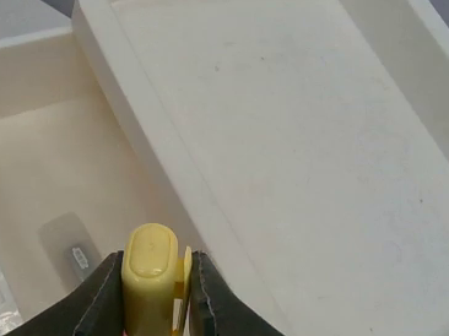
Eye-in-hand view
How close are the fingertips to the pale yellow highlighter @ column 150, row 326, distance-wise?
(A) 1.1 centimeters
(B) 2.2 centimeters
B

